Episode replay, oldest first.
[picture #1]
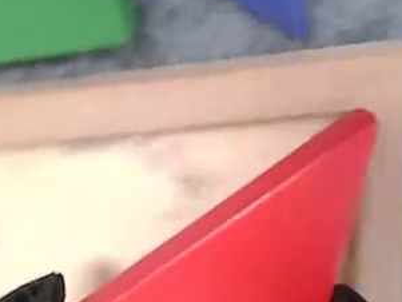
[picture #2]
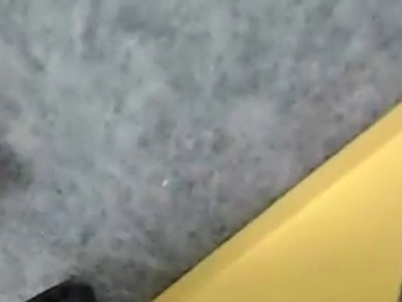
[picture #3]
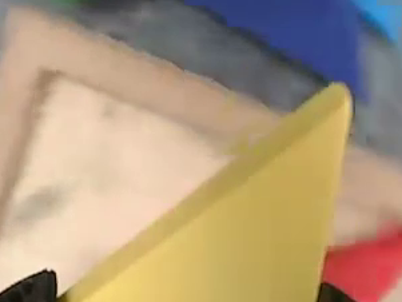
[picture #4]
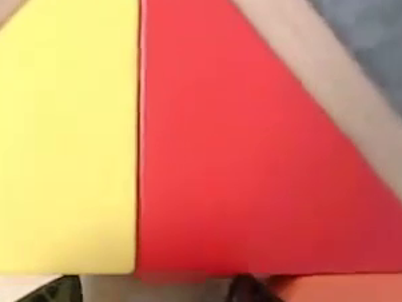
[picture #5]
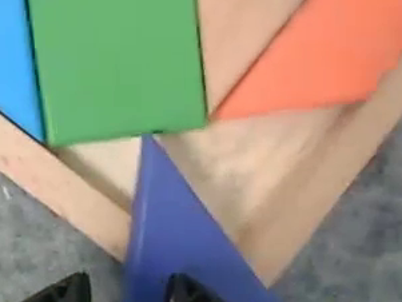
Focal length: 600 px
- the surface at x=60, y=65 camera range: 5.1 inches
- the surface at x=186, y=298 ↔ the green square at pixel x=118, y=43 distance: 2.2 inches
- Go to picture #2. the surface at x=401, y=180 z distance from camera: 3.9 inches
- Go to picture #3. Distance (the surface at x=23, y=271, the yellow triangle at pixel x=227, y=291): 3.0 inches
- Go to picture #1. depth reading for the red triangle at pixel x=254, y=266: 4.3 inches
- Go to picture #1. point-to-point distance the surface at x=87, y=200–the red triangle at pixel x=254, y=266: 1.7 inches
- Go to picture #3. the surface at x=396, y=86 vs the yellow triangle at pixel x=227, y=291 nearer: the yellow triangle at pixel x=227, y=291
